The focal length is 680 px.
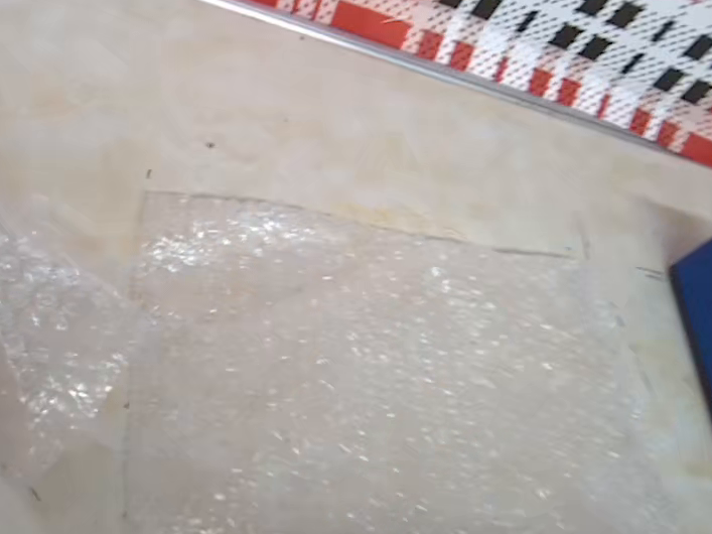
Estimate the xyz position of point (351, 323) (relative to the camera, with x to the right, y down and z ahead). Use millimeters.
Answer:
(-5, 29, 377)

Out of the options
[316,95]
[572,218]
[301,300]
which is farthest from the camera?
[572,218]

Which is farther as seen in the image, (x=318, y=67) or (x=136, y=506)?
(x=318, y=67)

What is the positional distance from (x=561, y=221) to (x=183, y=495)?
1.132ft

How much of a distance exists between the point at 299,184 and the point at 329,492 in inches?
6.90

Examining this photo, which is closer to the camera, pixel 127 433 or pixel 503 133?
pixel 127 433

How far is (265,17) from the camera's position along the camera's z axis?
491mm

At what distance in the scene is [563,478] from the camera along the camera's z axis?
389mm

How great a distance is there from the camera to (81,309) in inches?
10.10

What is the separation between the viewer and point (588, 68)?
0.637 m

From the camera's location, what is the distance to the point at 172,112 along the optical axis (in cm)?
39.8

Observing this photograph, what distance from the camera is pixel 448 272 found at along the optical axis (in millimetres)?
437

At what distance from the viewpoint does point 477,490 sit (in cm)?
36.1

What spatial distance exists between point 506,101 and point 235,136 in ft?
0.851

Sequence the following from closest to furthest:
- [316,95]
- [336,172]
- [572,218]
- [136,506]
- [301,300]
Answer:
[136,506], [301,300], [336,172], [316,95], [572,218]

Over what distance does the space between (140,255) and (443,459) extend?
0.598 feet

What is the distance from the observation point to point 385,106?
50.1cm

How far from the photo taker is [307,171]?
427mm

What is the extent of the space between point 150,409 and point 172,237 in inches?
3.63

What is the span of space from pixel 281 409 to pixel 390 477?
0.061m

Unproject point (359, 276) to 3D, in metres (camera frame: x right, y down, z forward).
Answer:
(-0.001, 0.005, 0.399)

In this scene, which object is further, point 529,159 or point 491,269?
point 529,159

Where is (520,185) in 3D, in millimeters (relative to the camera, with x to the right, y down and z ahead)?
(114, -56, 522)
